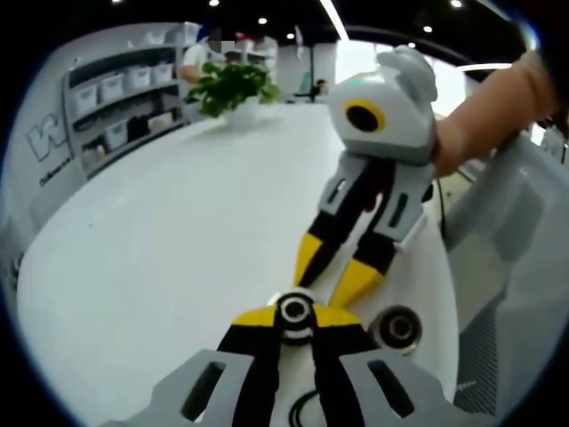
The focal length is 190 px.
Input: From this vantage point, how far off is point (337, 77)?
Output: Approximately 369.0 cm
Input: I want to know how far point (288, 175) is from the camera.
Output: Approximately 32.1 cm
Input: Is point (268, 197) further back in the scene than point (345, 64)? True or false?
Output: False
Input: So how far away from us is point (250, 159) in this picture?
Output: Approximately 39.0 cm
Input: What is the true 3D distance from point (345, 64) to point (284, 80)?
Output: Approximately 163.9 cm
